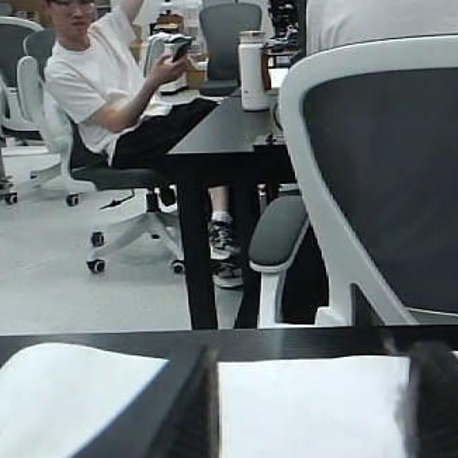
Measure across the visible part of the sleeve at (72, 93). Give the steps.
Real size ≈ 21.3 cm
Opposite edges: (47, 68), (93, 113)
Size in the image = √((93 - 47)² + (113 - 68)²) = 64 px
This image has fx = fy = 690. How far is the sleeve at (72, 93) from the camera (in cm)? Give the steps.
Depth = focal length · real size / size in the image = 690 · 21.3 / 64 = 229.6 cm
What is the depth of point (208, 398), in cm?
11.0
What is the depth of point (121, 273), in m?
2.713
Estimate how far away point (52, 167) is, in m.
4.236
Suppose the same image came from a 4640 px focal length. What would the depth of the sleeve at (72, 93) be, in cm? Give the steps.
Depth = focal length · real size / size in the image = 4640 · 21.3 / 64 = 1544.2 cm
